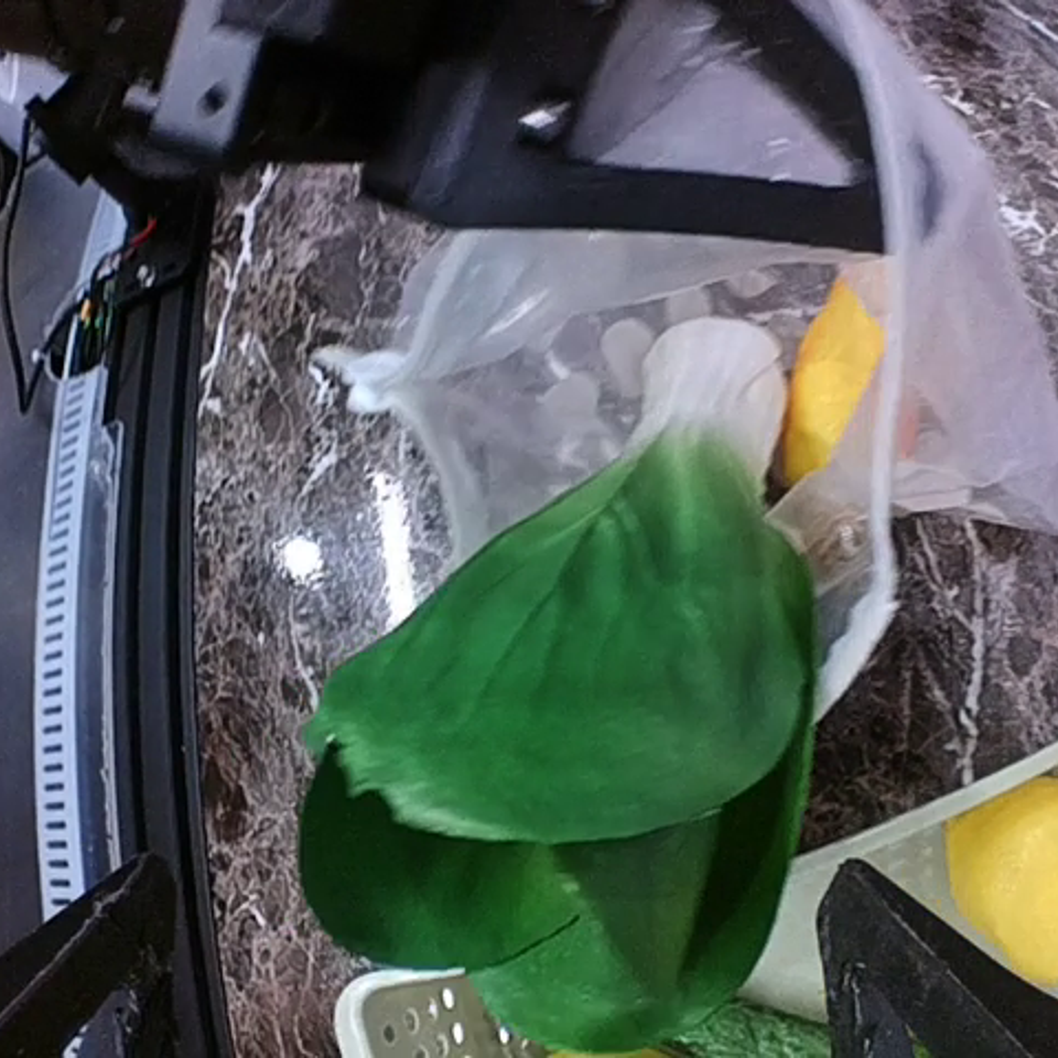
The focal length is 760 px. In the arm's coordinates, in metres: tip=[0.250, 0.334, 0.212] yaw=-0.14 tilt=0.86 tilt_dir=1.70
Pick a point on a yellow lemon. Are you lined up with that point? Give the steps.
Yellow lemon: at (1054, 876)
Where the gripper would land, going straight down: (650, 844)
Offset right in the image ≈ 0.135 m
Offset up in the image ≈ -0.022 m
Image right, in the arm's axes = (cos(yaw), sin(yaw)) = (cos(-0.14), sin(-0.14)) = (0.990, -0.140)
Image up, in the arm's axes = (-sin(yaw), cos(yaw)) = (0.140, 0.990)
Move = offset right * image right + offset up * image up = 0.135 * (0.990, -0.140) + (-0.022) * (0.140, 0.990) = (0.131, -0.041) m
Target = tip + move = (0.250, 0.334) + (0.131, -0.041) = (0.381, 0.293) m
Distance to move = sqrt(0.131^2 + (-0.041)^2) = 0.137 m
Lined up (within 0.02 m)? 0.137 >= 0.02, so no
